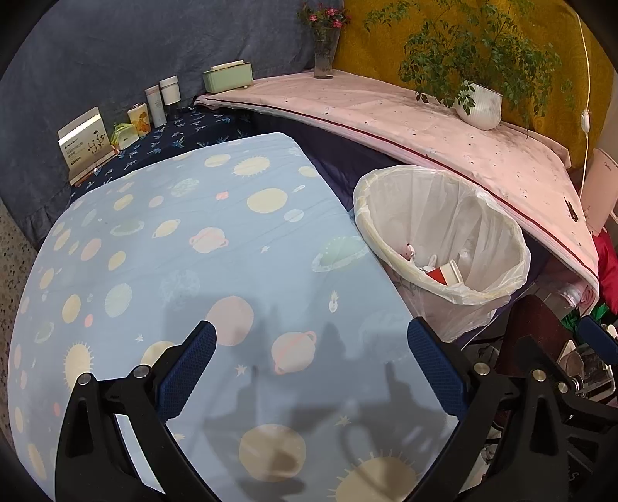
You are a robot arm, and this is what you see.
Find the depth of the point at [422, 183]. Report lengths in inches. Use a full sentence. The range from the camera to the point at [422, 183] is 14.1 inches.
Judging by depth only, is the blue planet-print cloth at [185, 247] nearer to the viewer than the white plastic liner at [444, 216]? yes
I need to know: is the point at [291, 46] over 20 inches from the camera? yes
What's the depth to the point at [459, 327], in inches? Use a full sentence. The point at [459, 327] lies at roughly 9.4 inches from the camera.
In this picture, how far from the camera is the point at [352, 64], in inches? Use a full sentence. The scene depth at the point at [352, 64] is 36.7 inches.
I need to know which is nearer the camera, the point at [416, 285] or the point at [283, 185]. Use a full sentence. Depth-wise, of the point at [416, 285] and the point at [283, 185], the nearer is the point at [416, 285].
